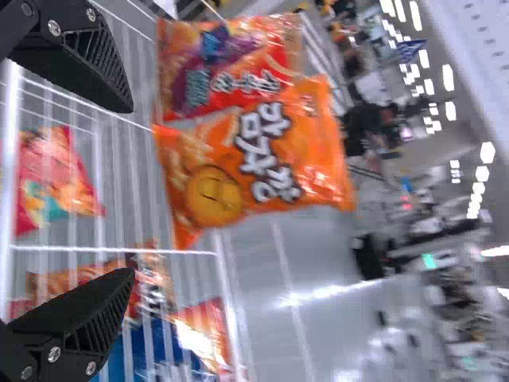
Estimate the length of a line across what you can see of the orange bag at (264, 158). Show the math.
Actual span: about 21.2 cm
Opposite edges: (165, 181), (341, 142)
Span in the image = sqrt((341 - 165)^2 + (181 - 142)^2) = 180 px
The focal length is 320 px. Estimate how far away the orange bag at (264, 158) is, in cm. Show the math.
Distance from the camera = focal length * actual span / span in the image = 320 * 21.2 / 180 = 37.7 cm
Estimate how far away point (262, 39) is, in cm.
42.9
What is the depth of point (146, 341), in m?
0.368
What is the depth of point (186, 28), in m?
0.444
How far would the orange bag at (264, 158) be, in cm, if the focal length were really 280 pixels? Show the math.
Distance from the camera = focal length * actual span / span in the image = 280 * 21.2 / 180 = 33.0 cm
